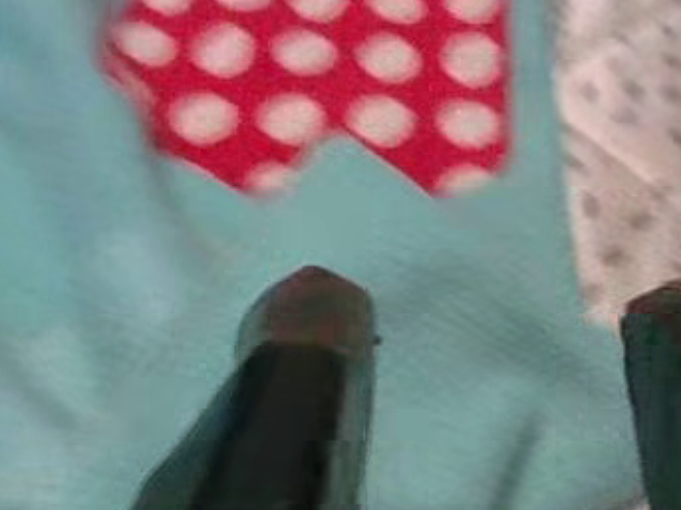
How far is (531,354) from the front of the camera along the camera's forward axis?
184 millimetres

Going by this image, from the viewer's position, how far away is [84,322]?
0.648 ft

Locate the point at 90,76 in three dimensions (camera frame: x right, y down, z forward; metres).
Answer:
(-0.072, -0.052, 0.243)

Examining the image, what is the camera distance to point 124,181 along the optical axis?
21.5 centimetres

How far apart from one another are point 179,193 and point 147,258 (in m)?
0.031

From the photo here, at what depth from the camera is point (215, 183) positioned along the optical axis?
23.6 cm

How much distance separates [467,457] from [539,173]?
113 millimetres

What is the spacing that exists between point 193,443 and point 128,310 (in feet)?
0.418

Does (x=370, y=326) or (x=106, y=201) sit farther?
(x=106, y=201)

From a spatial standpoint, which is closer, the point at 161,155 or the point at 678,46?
the point at 161,155

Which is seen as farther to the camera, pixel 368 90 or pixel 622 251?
pixel 368 90

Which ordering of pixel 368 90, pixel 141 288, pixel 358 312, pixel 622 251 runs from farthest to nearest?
pixel 368 90 → pixel 622 251 → pixel 141 288 → pixel 358 312

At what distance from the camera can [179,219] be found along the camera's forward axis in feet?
0.689

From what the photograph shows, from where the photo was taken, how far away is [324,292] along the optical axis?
9.8 cm

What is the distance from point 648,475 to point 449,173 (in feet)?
0.531

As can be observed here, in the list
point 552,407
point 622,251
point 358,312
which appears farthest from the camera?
point 622,251

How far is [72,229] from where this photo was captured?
0.716ft

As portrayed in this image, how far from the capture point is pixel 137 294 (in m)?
0.192

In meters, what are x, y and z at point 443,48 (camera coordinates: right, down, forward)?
(0.036, -0.072, 0.276)

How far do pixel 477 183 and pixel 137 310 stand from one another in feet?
0.352

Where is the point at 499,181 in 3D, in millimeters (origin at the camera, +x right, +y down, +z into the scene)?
(49, -22, 241)

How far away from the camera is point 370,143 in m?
0.252

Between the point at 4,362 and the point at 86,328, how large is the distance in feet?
0.062
